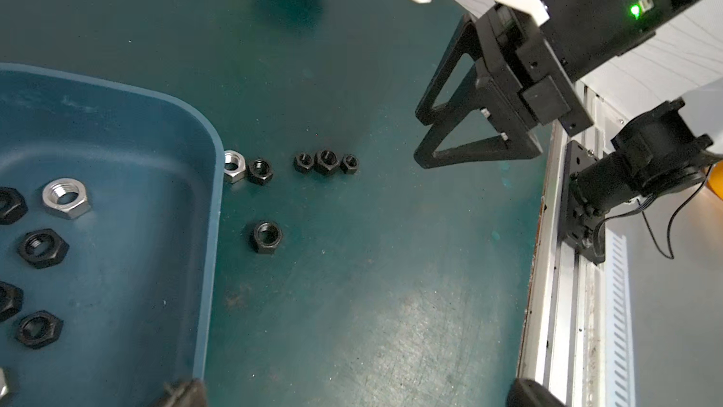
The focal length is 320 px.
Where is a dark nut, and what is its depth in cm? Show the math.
Pixel: (0, 205)
Edges: (0, 186), (0, 223)
Apparent size = 223 − 186 = 37 px
True size ≈ 2.4 cm
Depth = focal length × true size ÷ apparent size = 320 × 2.4 ÷ 37 = 20.8 cm
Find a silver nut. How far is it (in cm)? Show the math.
Pixel: (67, 201)
Edges: (58, 178), (72, 218)
Apparent size = √((72 − 58)² + (218 − 178)²) = 42 px
True size ≈ 2.8 cm
Depth = focal length × true size ÷ apparent size = 320 × 2.8 ÷ 42 = 21.3 cm
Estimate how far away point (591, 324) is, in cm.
37.0
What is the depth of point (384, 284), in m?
0.295
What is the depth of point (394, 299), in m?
0.292
